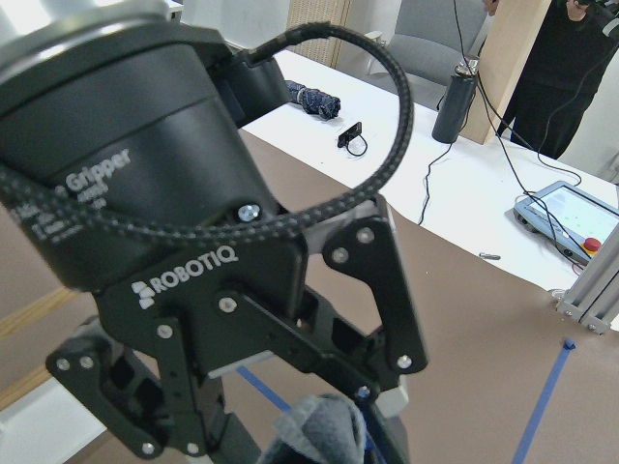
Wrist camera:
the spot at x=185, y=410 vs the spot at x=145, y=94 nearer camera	the spot at x=145, y=94
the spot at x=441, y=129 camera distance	123.5cm
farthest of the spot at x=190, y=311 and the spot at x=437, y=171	the spot at x=437, y=171
